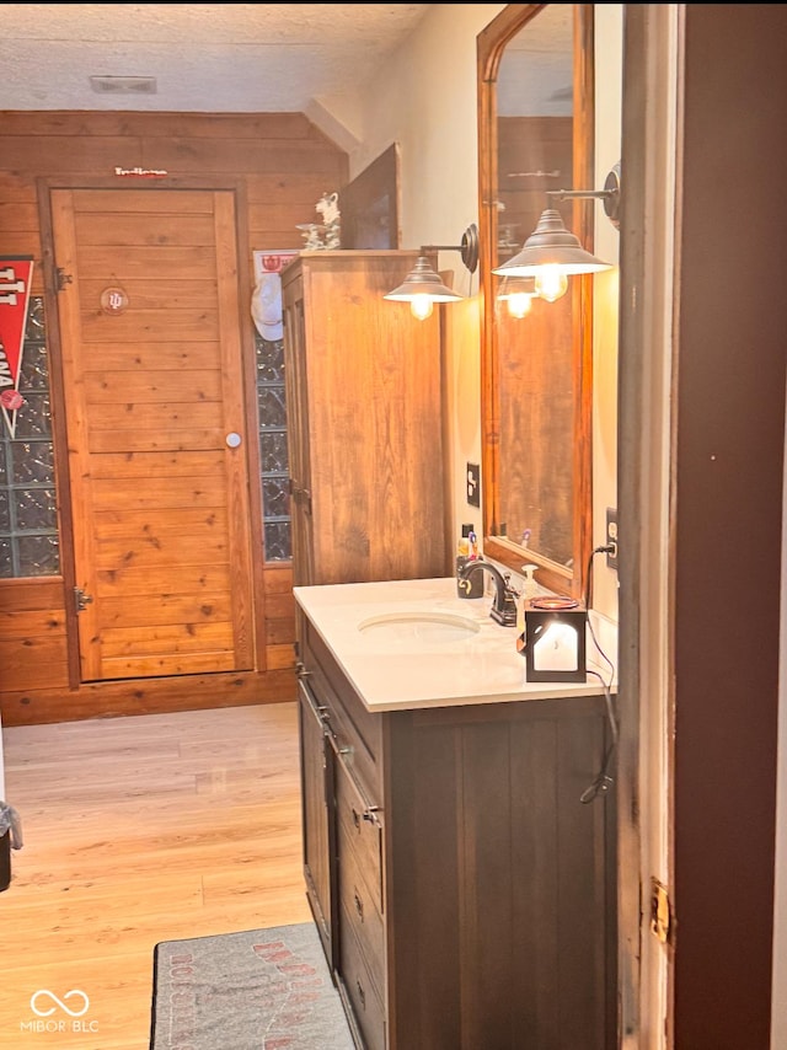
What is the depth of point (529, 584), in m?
2.234
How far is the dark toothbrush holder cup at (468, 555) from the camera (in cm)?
269.1
